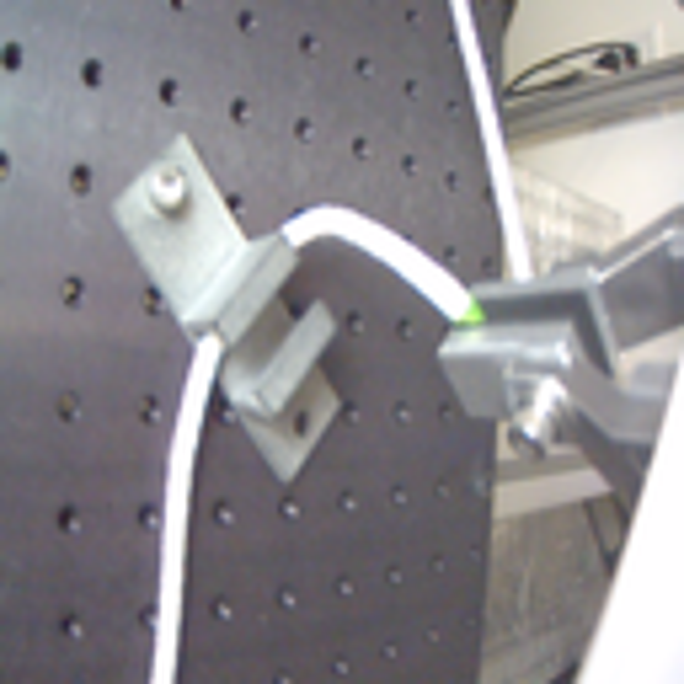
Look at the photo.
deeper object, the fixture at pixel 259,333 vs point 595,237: point 595,237
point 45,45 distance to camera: 0.138 m
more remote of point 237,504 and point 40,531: point 237,504
